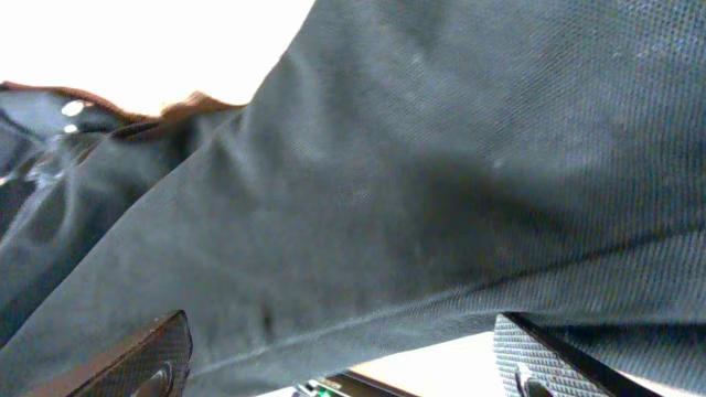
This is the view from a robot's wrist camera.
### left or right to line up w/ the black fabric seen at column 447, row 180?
right

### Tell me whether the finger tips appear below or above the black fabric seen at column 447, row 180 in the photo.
below

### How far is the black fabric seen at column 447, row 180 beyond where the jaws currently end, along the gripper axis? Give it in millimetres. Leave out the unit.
22

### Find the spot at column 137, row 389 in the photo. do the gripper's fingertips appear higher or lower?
higher

